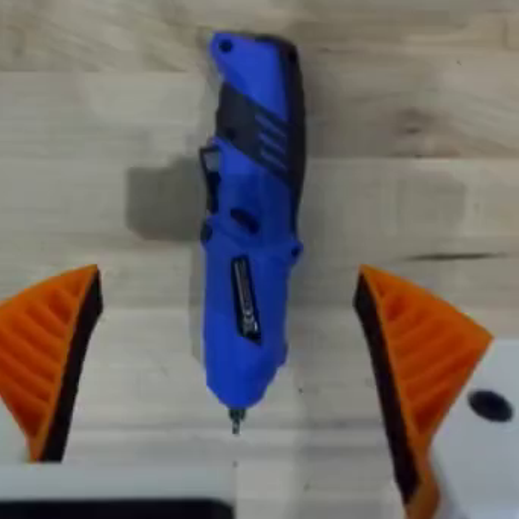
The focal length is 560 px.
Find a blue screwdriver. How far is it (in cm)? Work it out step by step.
Pixel: (252, 154)
Endpoints: (253, 35), (253, 404)
Size in the image = 404 - 35 = 369 px
True size ≈ 20.1 cm
Depth = focal length * true size / size in the image = 560 * 20.1 / 369 = 30.5 cm
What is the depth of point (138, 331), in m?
0.353
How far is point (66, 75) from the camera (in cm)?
30.3
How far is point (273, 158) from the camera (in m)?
0.280
